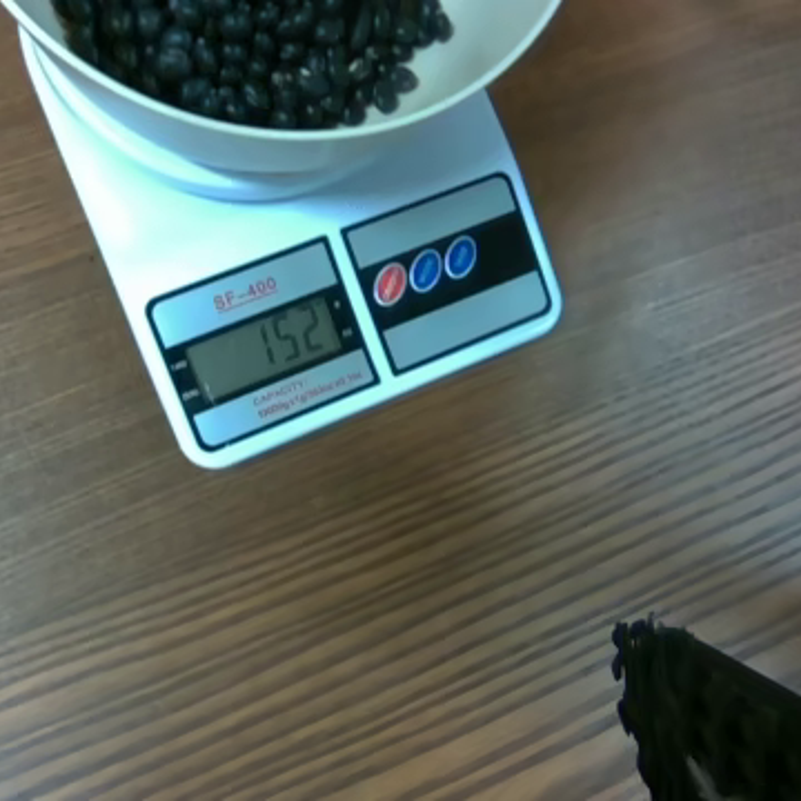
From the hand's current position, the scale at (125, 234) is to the left.
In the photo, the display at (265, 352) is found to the left of the gripper.
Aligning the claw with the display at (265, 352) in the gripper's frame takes 0.01 m to the left and 0.02 m down.
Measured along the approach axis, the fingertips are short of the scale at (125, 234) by 0.17 m.
